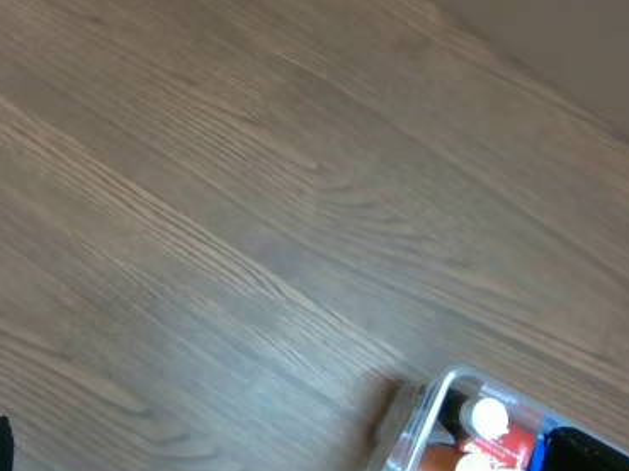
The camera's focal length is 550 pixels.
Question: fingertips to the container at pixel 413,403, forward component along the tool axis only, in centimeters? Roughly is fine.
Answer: ~29 cm

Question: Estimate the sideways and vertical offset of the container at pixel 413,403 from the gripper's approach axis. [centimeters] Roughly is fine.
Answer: Right: 12 cm / down: 25 cm

